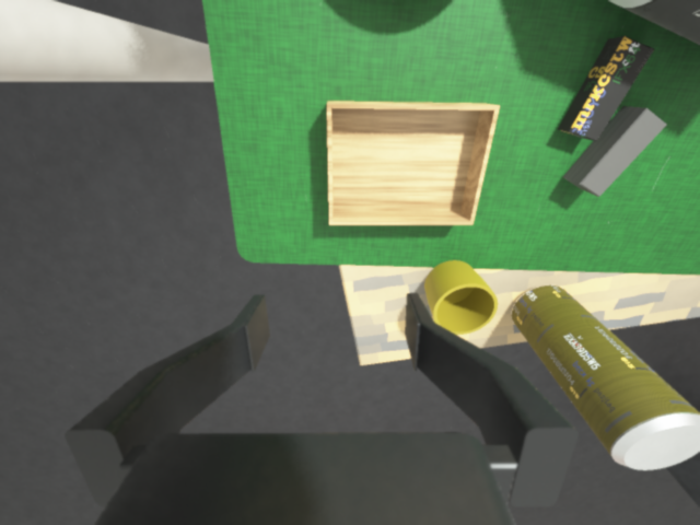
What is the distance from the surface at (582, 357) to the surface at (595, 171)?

about 128 millimeters

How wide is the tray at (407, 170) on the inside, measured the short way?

about 72 millimeters

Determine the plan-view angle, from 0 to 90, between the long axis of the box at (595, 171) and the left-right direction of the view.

about 62 degrees

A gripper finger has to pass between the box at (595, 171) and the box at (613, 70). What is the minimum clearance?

about 8 millimeters

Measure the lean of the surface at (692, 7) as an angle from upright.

about 23 degrees

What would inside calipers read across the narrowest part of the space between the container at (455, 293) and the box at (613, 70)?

about 113 millimeters

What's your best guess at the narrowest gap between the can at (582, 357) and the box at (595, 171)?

about 86 millimeters

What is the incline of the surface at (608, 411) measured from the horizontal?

about 90 degrees

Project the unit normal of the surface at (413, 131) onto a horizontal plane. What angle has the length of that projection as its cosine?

about 90 degrees

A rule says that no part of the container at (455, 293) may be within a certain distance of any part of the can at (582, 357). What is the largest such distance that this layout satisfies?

about 41 millimeters

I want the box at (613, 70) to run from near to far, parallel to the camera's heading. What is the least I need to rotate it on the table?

about 19 degrees

